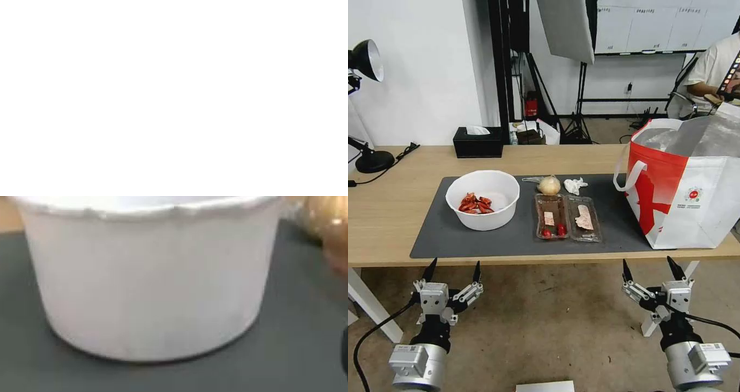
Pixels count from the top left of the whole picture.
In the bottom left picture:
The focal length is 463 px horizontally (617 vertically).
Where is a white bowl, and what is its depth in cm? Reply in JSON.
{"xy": [152, 244], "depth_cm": 28.7}
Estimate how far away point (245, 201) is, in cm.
28.4
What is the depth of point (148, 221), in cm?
27.9
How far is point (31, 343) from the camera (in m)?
0.366
